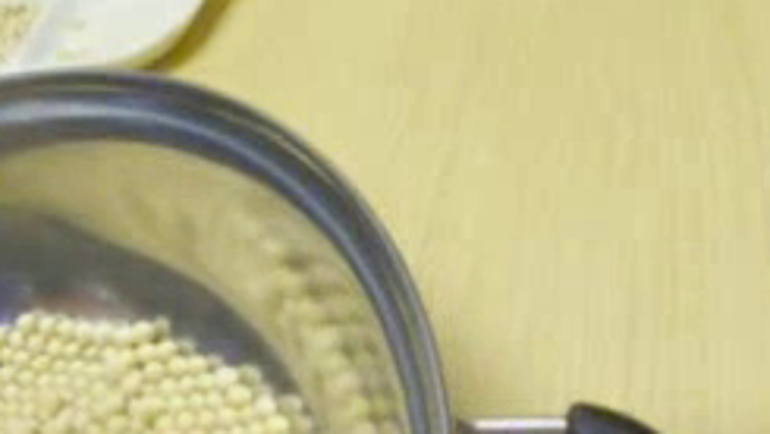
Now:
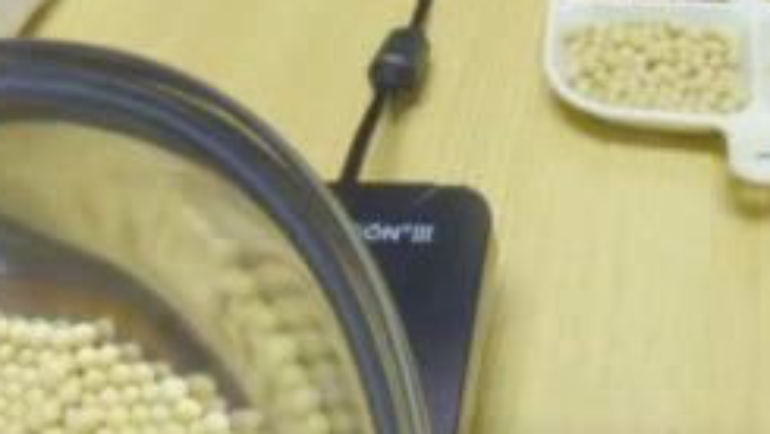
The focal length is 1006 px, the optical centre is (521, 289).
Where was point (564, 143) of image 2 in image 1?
out of view
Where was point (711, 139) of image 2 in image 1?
hidden
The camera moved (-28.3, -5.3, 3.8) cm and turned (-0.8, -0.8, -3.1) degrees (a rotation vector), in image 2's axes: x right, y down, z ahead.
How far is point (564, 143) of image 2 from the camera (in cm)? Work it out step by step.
In image 1: out of view, so can't triangulate
Depth by eye ~ 36.3 cm
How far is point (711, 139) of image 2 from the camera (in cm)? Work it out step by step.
In image 1: hidden, so can't triangulate
Depth by eye ~ 35.7 cm
